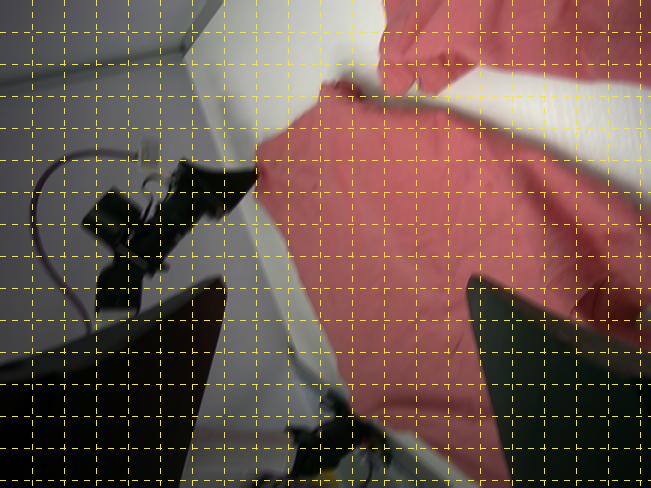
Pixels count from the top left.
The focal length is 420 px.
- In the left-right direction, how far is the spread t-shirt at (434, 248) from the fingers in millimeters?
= right: 77
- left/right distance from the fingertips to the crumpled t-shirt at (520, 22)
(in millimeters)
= right: 89
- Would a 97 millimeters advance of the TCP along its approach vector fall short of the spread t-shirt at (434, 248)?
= yes
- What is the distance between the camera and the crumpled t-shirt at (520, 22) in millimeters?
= 215
